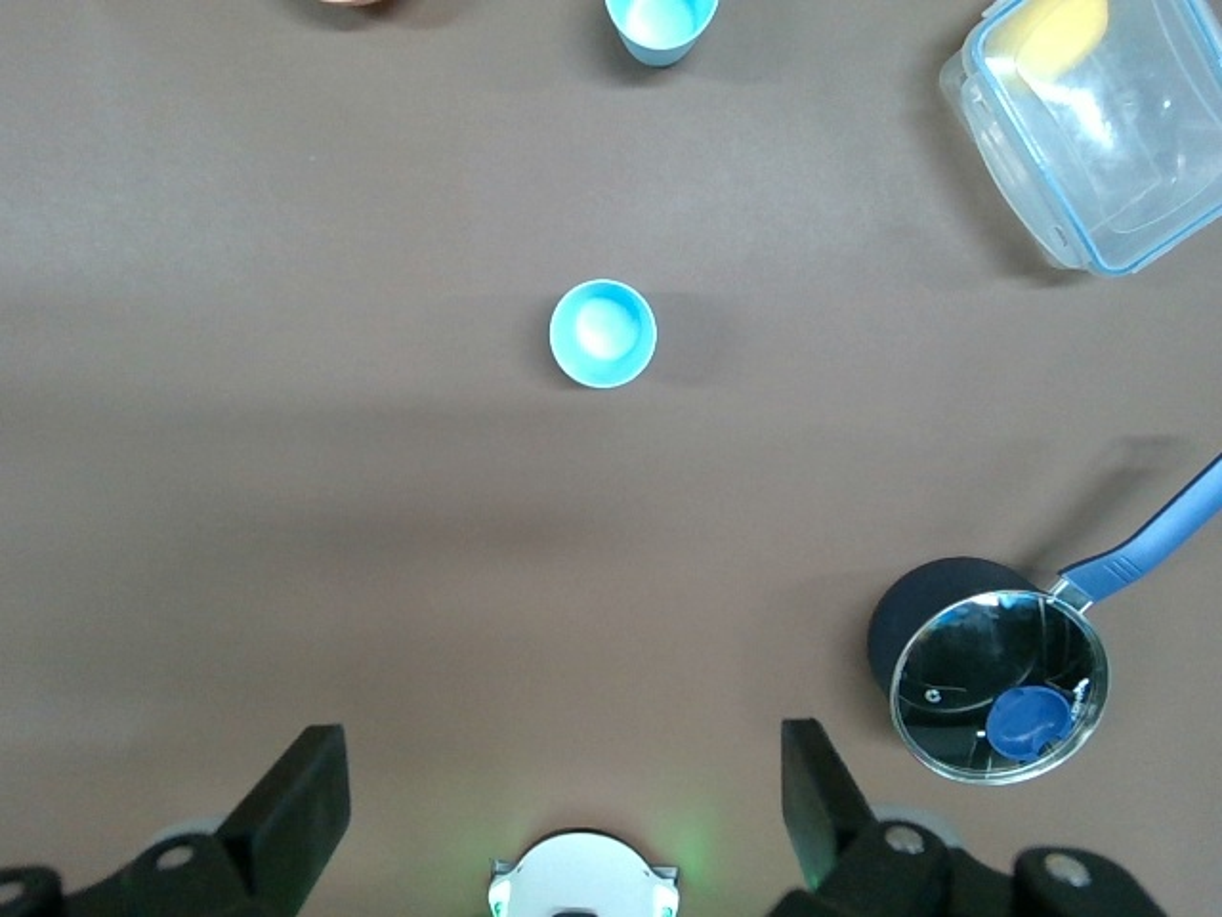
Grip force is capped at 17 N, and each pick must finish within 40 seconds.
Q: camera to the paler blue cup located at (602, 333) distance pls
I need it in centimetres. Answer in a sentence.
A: In camera coordinates, the paler blue cup located at (602, 333) has a depth of 59.2 cm.
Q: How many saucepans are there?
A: Just one
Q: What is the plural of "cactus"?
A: Cacti or cactuses
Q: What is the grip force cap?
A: 17 N
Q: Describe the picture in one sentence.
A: A gripper's black fingers face a brownish-grey surface holding light blue cups, a dark saucepan with a glass lid, and a clear lidded container with something yellow inside.
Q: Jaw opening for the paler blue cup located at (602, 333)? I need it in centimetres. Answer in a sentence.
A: The physical width of the paler blue cup located at (602, 333) comes out to 8.3 cm.
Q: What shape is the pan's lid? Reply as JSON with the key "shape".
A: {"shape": "round"}
